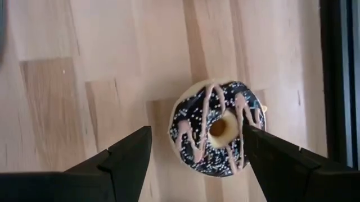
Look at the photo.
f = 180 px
left or right of the gripper, the black frame rail seen at (337, 79)?
[A] left
[B] right
Answer: B
find the forward offset of the black frame rail seen at (337, 79) from the fingertips along the approach axis
[A] 0.30 m
[B] 0.08 m
[C] 0.04 m
[D] 0.16 m
Answer: B
